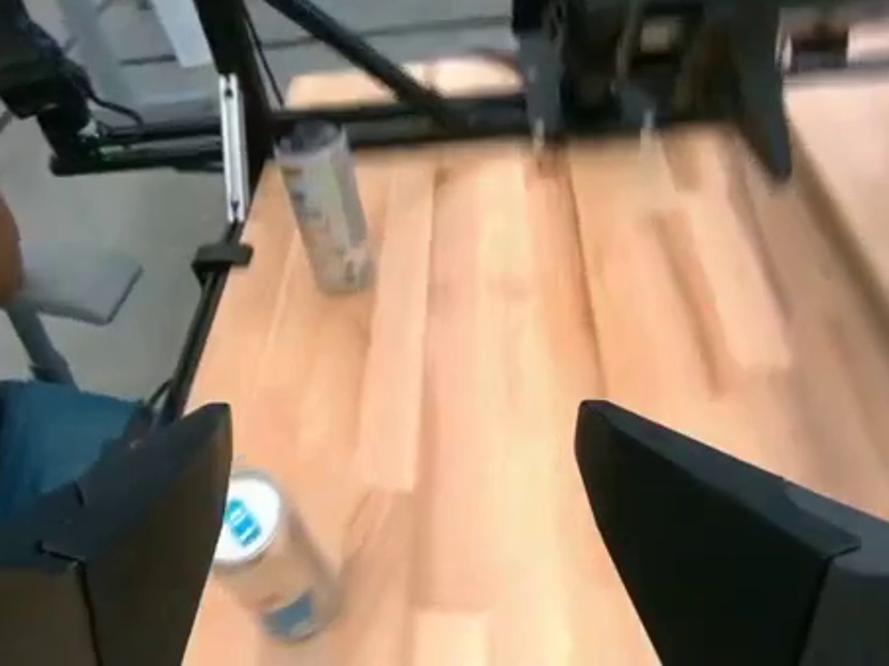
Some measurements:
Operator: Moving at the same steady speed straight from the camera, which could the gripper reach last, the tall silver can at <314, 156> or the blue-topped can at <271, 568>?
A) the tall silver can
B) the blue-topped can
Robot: A)
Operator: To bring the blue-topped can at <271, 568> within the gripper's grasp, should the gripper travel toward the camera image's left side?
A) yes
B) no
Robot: A)
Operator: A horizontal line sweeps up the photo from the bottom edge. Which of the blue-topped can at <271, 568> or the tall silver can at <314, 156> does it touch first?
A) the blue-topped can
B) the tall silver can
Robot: A)
